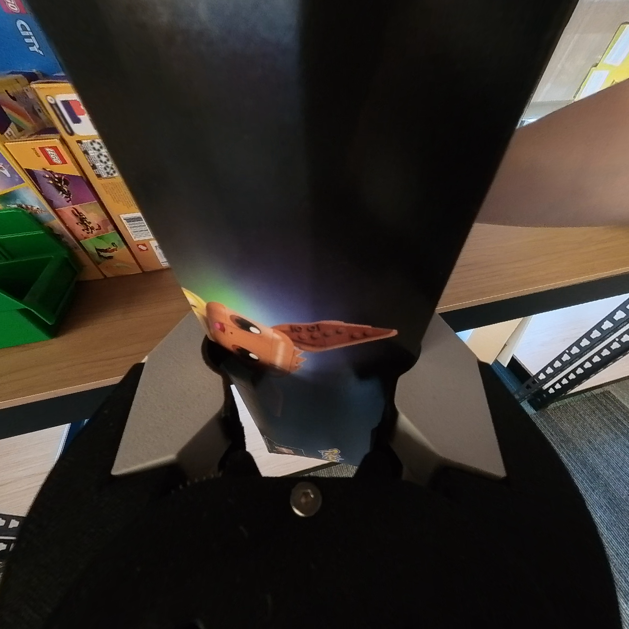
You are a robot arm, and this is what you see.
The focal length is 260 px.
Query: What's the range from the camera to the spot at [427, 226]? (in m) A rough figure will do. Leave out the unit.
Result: 0.06
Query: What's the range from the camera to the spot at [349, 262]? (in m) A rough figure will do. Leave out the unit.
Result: 0.06
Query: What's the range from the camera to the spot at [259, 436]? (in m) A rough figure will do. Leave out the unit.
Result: 0.76
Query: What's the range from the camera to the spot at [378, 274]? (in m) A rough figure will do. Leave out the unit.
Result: 0.06
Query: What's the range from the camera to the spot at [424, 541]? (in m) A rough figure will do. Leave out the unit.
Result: 0.04
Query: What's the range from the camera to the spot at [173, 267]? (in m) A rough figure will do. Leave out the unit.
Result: 0.07
